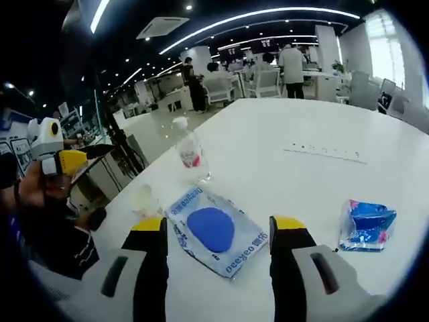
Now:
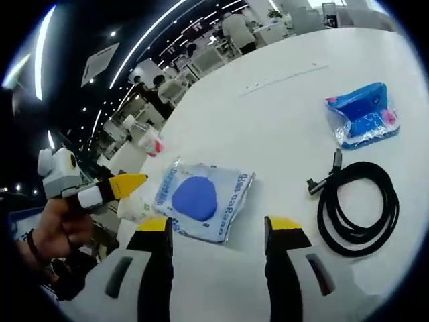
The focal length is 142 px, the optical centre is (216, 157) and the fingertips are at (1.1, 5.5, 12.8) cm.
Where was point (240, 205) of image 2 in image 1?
[253, 257]
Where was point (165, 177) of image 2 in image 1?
[190, 192]
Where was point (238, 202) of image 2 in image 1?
[253, 255]
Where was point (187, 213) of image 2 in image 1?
[199, 237]
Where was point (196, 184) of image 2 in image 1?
[218, 217]
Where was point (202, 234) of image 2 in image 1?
[209, 262]
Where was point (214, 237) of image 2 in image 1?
[220, 271]
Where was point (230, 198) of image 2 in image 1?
[246, 248]
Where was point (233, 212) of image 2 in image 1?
[246, 261]
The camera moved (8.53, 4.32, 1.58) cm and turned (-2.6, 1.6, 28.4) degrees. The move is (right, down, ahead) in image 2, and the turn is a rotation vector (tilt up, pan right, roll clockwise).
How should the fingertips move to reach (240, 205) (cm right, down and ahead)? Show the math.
In image 1: (253, 257)
Lens distortion: too large to triangulate
Depth ≈ 16.8 cm
Right of the camera ≈ 3.0 cm
Down from the camera ≈ 5.9 cm
Offset = (right, down, depth) - fingertips = (3.0, 5.9, 16.8) - (1.1, 5.5, 12.8) = (1.9, 0.4, 4.0) cm
Is that point where the fingertips would close? no
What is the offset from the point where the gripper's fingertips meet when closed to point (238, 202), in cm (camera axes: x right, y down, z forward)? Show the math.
In image 1: (253, 255)
Lens distortion: too large to triangulate
Depth ≈ 16.8 cm
Right of the camera ≈ 2.8 cm
Down from the camera ≈ 5.6 cm
Offset = (right, down, depth) - fingertips = (2.8, 5.6, 16.8) - (1.1, 5.5, 12.8) = (1.7, 0.1, 4.0) cm
Is that point where the fingertips would close? no
